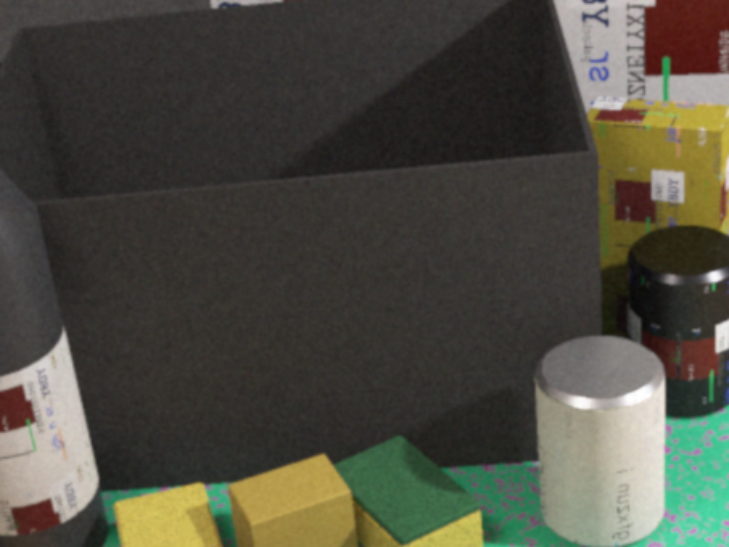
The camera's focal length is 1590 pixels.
Q1. Guess how far the can at pixel (689, 314) is from the lens. (in centimeters) Answer in a sentence.
A1. The can at pixel (689, 314) is at a depth of 103.0cm.

Q2. Find which of point (633, 391) and point (354, 143) lies farther from the camera. Answer in a sentence.
A2. Of the two, point (633, 391) and point (354, 143), the farther is point (354, 143).

Q3. How far does point (287, 322) sit from the can at pixel (689, 314) (centimeters)? Answer in a sentence.
A3. Between the can at pixel (689, 314) and point (287, 322), the distance is 25.7cm.

